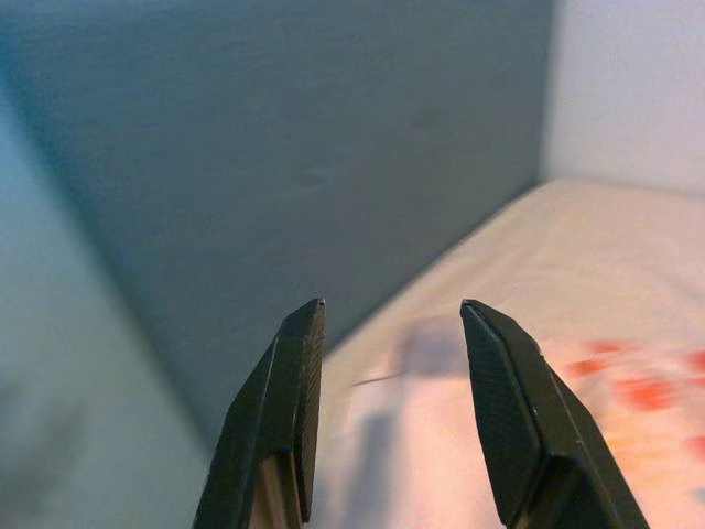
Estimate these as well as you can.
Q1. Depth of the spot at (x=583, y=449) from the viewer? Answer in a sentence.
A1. In camera coordinates, the spot at (x=583, y=449) has a depth of 0.069 m.

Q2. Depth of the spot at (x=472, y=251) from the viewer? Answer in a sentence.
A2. In camera coordinates, the spot at (x=472, y=251) has a depth of 0.769 m.

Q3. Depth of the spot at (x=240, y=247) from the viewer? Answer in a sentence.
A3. In camera coordinates, the spot at (x=240, y=247) has a depth of 0.439 m.

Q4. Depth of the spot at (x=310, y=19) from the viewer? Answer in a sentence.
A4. In camera coordinates, the spot at (x=310, y=19) has a depth of 0.425 m.

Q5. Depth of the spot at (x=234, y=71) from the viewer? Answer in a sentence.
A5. In camera coordinates, the spot at (x=234, y=71) has a depth of 0.384 m.

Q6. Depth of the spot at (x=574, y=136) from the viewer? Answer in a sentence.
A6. In camera coordinates, the spot at (x=574, y=136) has a depth of 0.915 m.

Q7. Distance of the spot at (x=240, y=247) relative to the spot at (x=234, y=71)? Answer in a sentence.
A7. The direct distance between the spot at (x=234, y=71) and the spot at (x=240, y=247) works out to 0.160 m.

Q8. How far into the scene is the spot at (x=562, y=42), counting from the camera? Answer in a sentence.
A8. From the lens, the spot at (x=562, y=42) is about 0.853 m away.

